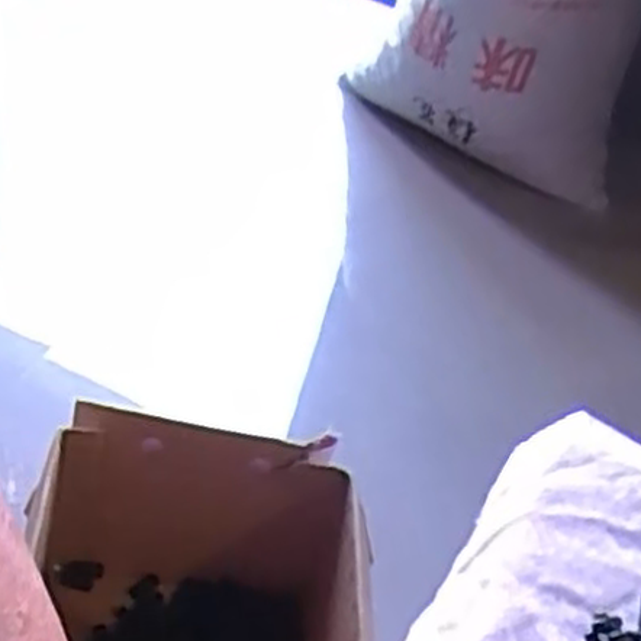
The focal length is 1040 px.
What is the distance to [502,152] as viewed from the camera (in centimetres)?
144.6

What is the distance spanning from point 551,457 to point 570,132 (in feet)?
3.564

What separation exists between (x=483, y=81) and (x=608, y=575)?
1076 millimetres

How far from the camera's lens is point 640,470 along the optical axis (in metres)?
0.408

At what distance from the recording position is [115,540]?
86.6 centimetres

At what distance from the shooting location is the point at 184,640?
85.4 cm

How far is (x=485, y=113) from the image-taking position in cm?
139.3

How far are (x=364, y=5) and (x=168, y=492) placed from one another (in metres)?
1.288

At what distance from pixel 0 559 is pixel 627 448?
254 mm

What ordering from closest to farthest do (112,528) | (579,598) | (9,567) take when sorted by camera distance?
(9,567)
(579,598)
(112,528)

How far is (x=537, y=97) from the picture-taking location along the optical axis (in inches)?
54.49

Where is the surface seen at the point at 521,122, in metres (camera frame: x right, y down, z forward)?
(0.252, -0.253, 1.411)

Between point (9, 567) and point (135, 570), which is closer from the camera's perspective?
point (9, 567)

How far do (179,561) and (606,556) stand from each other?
0.567 m

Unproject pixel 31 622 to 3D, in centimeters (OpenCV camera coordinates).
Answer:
(-7.2, 7.5, 24.9)

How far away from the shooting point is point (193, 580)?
0.889 metres

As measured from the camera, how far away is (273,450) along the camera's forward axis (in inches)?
32.52

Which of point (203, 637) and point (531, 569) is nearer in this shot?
point (531, 569)

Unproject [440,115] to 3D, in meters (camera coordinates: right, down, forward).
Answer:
(0.151, -0.268, 1.422)

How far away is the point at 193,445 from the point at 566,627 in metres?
0.492

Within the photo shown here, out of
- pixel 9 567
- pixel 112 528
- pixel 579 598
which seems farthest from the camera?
pixel 112 528

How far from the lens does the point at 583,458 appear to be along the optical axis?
407 mm

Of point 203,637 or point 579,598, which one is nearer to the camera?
point 579,598
